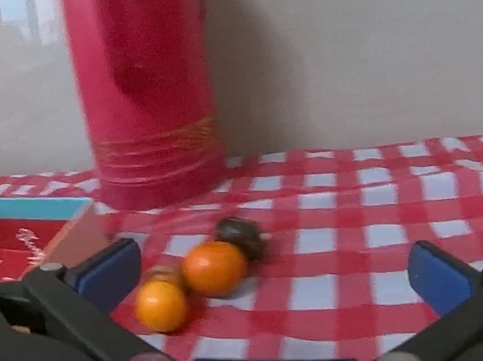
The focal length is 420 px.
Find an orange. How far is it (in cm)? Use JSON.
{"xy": [216, 267], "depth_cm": 27.0}
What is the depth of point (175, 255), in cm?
33.9
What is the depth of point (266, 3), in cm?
49.2
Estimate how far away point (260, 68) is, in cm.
51.9
